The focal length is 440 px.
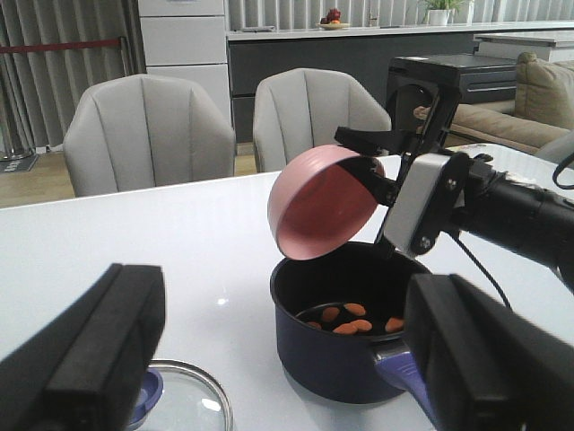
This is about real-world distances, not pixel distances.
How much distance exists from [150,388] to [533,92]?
1.998m

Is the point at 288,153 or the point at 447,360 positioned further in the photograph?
the point at 288,153

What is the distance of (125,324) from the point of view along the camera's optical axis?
8.4cm

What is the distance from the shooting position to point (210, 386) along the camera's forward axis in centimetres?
43.5

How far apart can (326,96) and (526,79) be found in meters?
0.991

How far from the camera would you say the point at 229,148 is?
4.406 feet

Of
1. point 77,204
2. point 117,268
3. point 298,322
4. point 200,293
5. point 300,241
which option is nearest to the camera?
point 117,268

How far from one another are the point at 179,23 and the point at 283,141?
6.553ft

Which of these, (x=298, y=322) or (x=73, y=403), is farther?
(x=298, y=322)

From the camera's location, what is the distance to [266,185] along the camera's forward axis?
0.943m

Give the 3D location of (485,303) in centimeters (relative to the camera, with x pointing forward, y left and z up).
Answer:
(8.6, -3.8, -2.1)

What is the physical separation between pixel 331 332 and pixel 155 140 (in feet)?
3.733

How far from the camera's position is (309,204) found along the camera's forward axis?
0.482m

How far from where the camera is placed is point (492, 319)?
0.081 meters

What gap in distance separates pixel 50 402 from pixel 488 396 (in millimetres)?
70

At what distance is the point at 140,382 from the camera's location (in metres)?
0.092

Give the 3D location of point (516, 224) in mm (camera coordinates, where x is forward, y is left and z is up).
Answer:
(334, -172, -21)

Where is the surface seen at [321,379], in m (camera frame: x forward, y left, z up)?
(0.411, -0.031, -0.171)

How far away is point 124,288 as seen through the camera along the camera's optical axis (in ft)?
0.311

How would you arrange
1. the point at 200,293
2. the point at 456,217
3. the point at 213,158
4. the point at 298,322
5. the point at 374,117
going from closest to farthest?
the point at 456,217 < the point at 298,322 < the point at 200,293 < the point at 213,158 < the point at 374,117

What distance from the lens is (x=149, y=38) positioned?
3.026 m

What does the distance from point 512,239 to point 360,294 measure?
0.234 m
